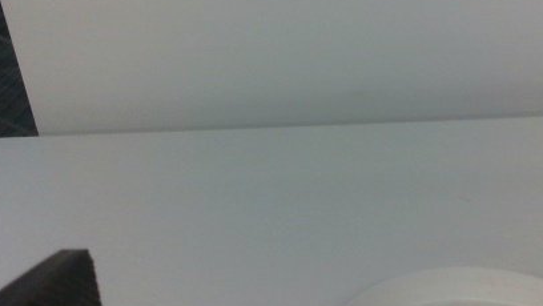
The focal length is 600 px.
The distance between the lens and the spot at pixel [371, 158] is 52 centimeters.
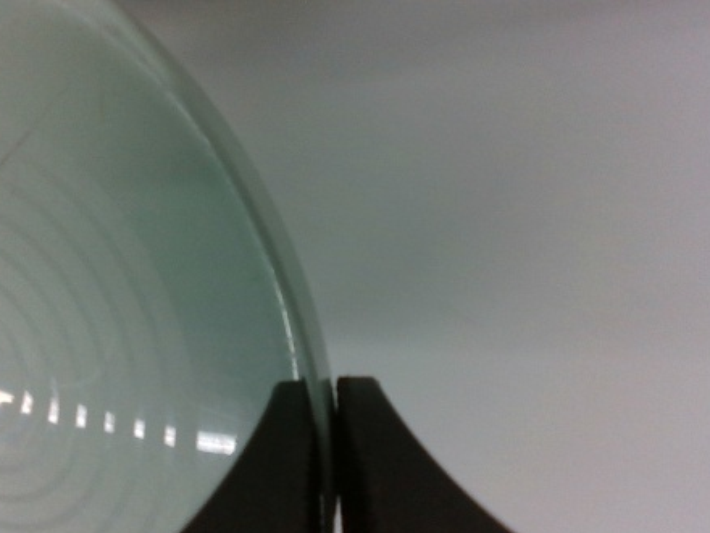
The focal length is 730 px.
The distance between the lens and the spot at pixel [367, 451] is 9 centimeters.
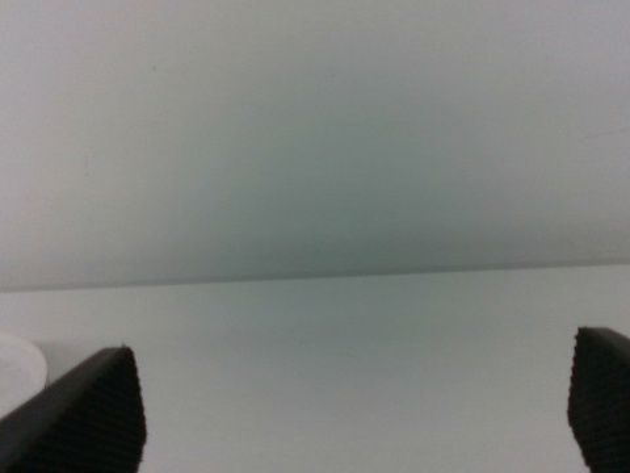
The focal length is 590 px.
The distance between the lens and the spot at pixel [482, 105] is 61 centimeters.
